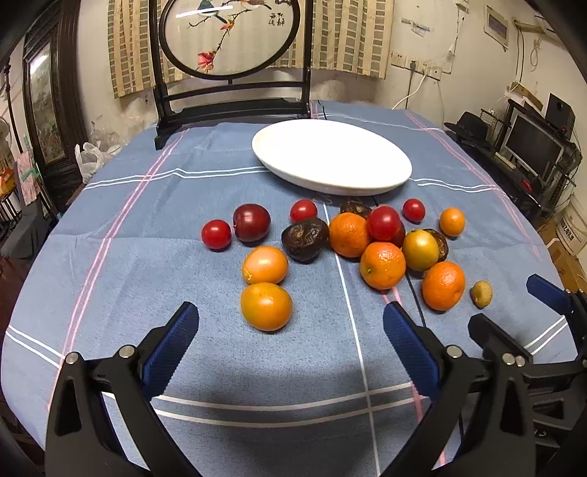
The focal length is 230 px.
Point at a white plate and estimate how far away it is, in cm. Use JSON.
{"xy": [335, 158], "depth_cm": 35.8}
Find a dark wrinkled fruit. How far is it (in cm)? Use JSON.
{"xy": [304, 239], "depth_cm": 20.4}
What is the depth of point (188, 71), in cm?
35.2
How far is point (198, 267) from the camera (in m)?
0.209
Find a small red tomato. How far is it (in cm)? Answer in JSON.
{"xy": [217, 236], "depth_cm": 21.3}
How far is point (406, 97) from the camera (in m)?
0.953
